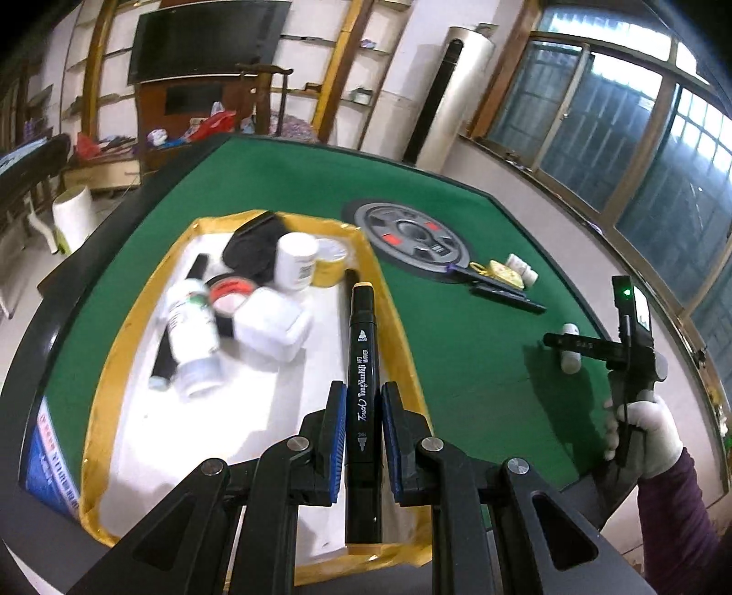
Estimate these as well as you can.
Weighing pixel (152, 161) against pixel (350, 281) for camera distance, the nearer is pixel (350, 281).
Weighing pixel (325, 184) against pixel (551, 245) for camera distance, the nearer is pixel (325, 184).
Weighing pixel (308, 341) against pixel (526, 115) for camera distance, the nearer is pixel (308, 341).
In this image, the depth of pixel (561, 177) is roughly 1187 mm.
The straight-line distance between pixel (152, 161) and pixel (350, 281) is 1357 mm.
The 3D distance between pixel (551, 245) and pixel (561, 177) comes to 488 mm.
